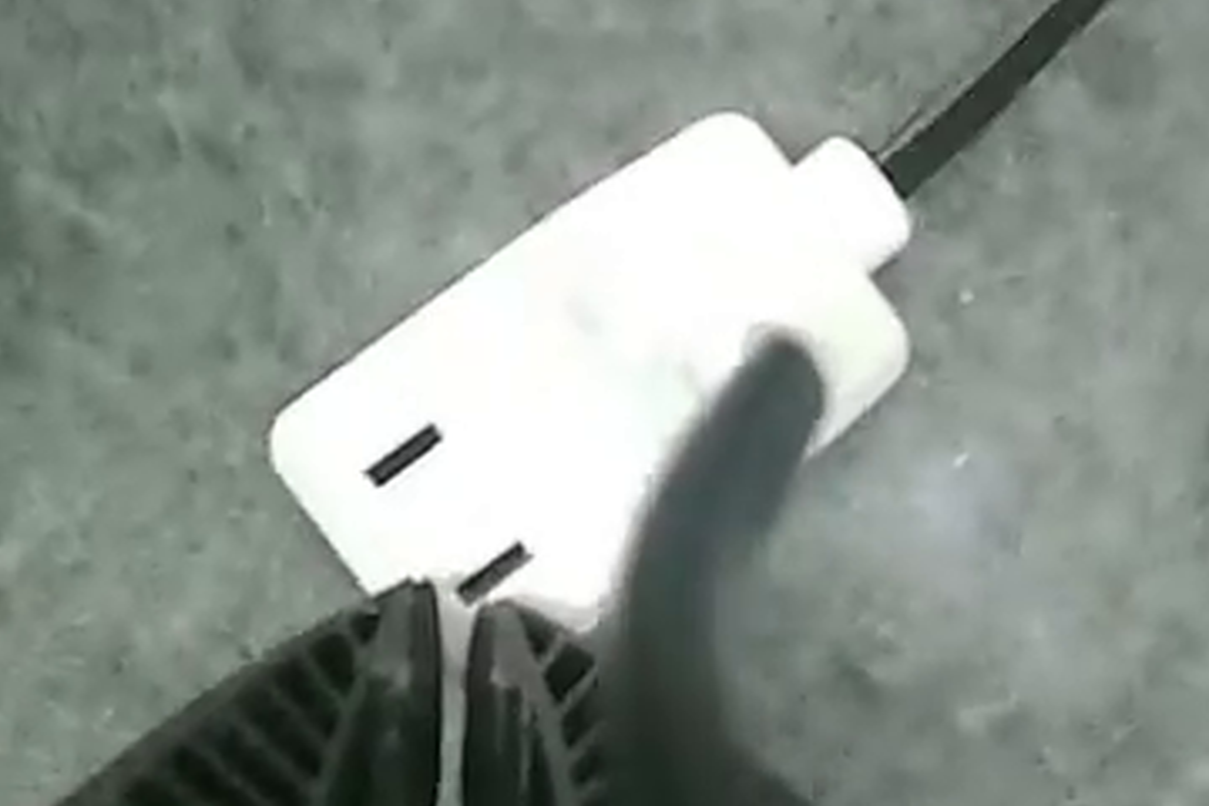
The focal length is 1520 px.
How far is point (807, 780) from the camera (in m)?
0.152
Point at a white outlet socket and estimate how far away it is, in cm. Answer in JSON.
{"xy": [596, 350], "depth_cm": 14.5}
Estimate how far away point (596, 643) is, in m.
0.124
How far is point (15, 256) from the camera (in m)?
0.145
